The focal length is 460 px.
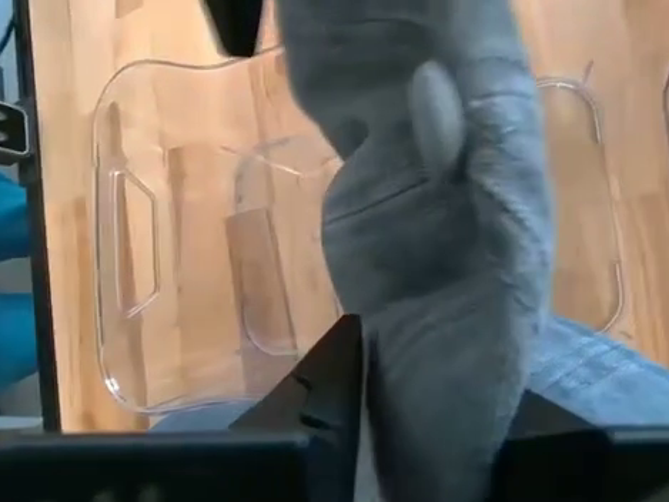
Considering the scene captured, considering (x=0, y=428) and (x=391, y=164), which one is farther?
(x=0, y=428)

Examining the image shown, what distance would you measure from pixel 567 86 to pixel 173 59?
281 mm

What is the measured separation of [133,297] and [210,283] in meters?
0.074

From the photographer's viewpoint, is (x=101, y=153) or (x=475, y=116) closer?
(x=475, y=116)

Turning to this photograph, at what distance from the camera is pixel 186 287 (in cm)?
33.8

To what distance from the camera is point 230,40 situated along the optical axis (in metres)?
0.116

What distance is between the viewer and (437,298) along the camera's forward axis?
8.4cm

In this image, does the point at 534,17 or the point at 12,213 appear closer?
the point at 534,17

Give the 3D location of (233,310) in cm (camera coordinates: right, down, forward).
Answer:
(-7.0, 4.1, 32.1)

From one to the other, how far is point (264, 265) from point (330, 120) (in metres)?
0.219

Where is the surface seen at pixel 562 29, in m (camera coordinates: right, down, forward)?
(0.126, -0.122, 0.251)

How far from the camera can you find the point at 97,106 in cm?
38.6

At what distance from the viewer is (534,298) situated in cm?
7.5

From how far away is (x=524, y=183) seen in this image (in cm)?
7.8

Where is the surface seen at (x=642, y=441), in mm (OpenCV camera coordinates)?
(24, 15, 35)

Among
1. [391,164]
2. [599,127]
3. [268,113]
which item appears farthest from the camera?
[268,113]

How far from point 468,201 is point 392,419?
42 millimetres

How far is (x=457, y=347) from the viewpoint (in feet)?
0.251

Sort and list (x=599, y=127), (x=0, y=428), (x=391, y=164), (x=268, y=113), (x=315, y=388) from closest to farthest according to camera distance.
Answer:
1. (x=315, y=388)
2. (x=391, y=164)
3. (x=599, y=127)
4. (x=268, y=113)
5. (x=0, y=428)

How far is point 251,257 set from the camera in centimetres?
31.8

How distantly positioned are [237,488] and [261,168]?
0.978 feet

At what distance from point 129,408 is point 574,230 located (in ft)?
1.087

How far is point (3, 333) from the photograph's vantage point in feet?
2.458
